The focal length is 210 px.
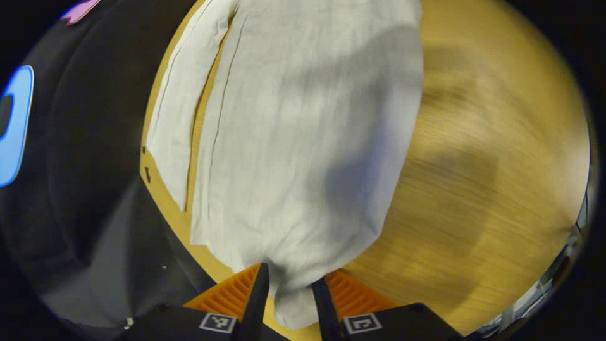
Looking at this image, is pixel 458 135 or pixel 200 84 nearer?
pixel 458 135

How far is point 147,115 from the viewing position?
1.331 ft

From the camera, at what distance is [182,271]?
1.606 feet

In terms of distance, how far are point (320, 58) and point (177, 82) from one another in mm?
284

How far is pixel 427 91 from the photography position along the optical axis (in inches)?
3.54

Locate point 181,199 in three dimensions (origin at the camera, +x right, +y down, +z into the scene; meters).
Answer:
(-0.178, 0.048, 0.257)

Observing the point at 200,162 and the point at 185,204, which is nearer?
the point at 200,162

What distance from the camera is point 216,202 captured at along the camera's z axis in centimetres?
19.7

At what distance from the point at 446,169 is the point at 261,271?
0.134 metres

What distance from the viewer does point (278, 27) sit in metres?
0.146

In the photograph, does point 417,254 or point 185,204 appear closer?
point 417,254

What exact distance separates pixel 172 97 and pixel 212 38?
0.454 ft

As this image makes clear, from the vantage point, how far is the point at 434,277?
88 mm

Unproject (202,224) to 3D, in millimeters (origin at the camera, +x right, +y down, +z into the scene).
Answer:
(-122, 74, 216)

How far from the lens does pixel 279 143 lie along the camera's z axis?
0.477 feet

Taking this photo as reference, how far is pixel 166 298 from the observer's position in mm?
392

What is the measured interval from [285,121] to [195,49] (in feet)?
0.867
